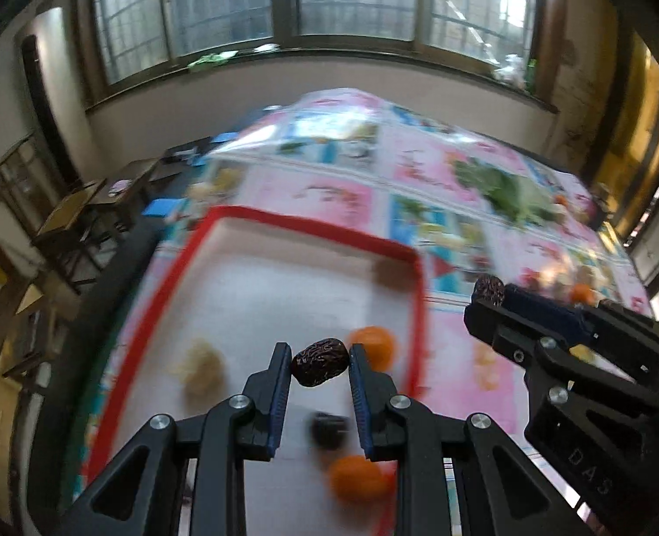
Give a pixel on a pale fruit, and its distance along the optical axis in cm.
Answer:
(203, 368), 14.8 cm

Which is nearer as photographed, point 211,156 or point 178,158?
point 211,156

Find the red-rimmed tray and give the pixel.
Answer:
[418,292]

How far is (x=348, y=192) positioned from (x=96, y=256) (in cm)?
174.9

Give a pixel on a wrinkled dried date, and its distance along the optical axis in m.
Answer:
[319,362], 0.108 m

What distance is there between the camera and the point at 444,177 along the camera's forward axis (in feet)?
1.072

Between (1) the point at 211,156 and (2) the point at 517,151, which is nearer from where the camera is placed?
(1) the point at 211,156

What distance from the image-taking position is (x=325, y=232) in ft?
0.766

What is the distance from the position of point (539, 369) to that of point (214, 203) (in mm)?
302

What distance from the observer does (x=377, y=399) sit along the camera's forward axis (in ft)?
0.257

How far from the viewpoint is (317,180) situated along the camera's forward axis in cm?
29.2

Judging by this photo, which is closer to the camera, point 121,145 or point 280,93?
point 280,93

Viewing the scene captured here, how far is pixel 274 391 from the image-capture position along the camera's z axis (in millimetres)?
81

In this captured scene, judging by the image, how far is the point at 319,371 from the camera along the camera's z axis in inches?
4.24

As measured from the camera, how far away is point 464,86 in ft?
2.873

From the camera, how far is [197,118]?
109.6 cm

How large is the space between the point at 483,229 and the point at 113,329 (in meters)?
0.421

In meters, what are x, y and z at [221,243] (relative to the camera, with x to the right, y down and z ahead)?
(-0.102, -0.024, 0.241)

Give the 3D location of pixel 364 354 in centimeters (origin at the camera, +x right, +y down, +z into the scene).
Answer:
(1.5, 3.6, 10.8)

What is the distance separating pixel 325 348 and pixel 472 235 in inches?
9.78
